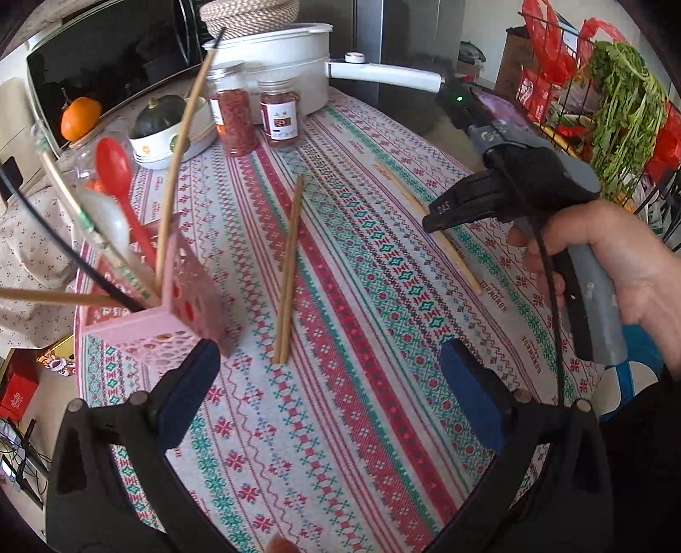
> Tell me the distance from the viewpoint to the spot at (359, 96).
0.541 m
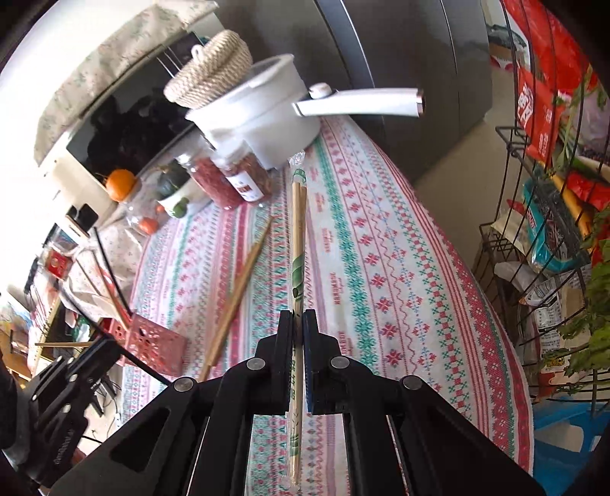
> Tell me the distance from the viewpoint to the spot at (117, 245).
0.569 m
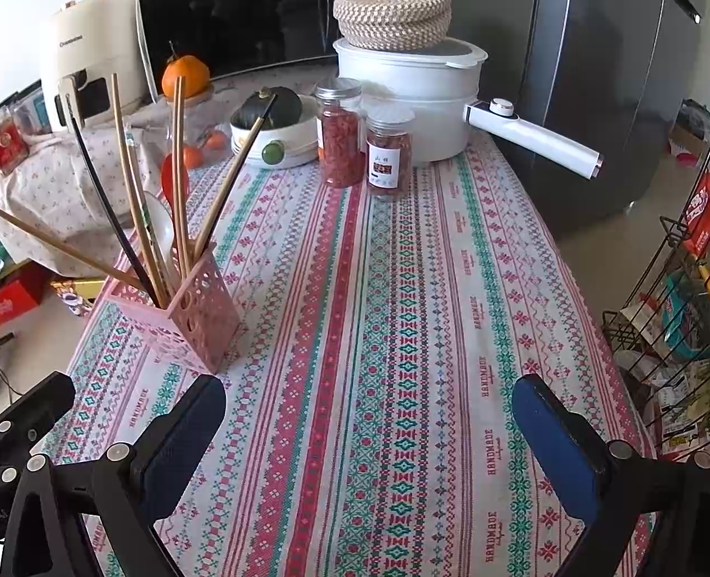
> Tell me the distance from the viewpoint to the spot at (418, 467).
0.235 m
